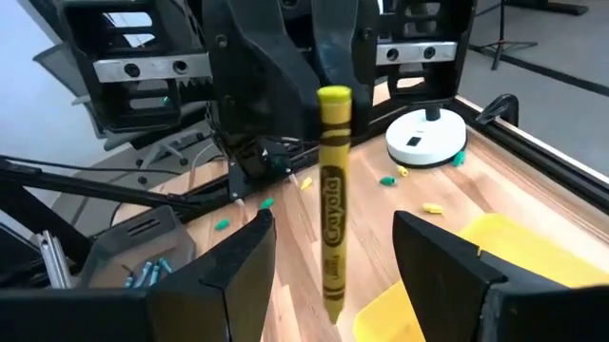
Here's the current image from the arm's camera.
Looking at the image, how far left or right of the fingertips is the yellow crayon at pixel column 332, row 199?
The side-to-side move that centers the gripper on the yellow crayon at pixel column 332, row 199 is 4 mm left.
